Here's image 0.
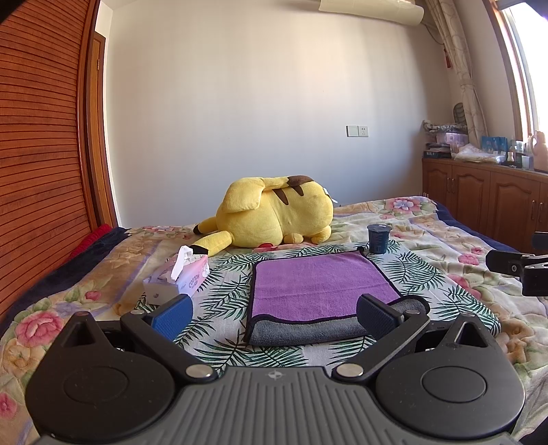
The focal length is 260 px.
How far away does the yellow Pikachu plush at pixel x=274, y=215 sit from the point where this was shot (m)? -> 0.787 m.
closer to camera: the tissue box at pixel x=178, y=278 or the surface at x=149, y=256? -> The tissue box at pixel x=178, y=278.
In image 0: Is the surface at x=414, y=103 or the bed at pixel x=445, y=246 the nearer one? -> The bed at pixel x=445, y=246.
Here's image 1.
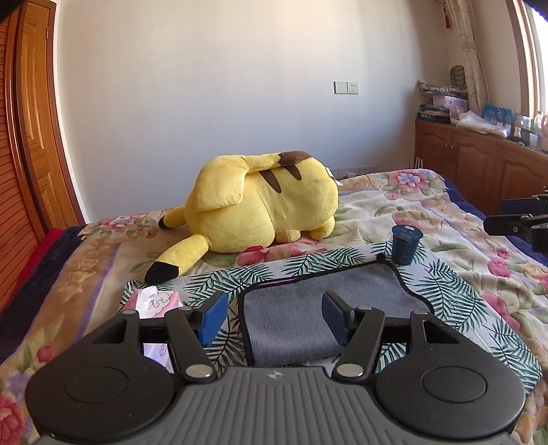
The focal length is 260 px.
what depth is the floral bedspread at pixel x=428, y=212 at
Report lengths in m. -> 0.705 m.
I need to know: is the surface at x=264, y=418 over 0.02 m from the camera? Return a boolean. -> True
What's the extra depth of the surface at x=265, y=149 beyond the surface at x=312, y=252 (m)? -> 0.930 m.
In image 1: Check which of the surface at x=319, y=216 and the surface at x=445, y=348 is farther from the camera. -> The surface at x=319, y=216.
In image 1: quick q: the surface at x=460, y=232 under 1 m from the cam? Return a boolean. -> True
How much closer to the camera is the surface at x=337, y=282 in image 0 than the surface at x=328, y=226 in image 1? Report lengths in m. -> 0.140 m.
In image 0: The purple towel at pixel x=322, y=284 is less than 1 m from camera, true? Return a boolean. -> True
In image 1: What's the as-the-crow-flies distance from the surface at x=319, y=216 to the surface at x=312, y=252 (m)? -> 0.093 m.
